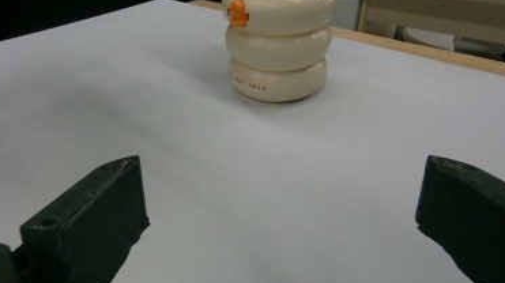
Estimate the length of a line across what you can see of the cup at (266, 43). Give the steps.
Physical size ≈ 9.5 cm
Opposite edges: (226, 43), (330, 43)
Apparent size = 330 - 226 = 104 px
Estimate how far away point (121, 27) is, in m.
0.487
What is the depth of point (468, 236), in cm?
7.6
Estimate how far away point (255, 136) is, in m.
0.253
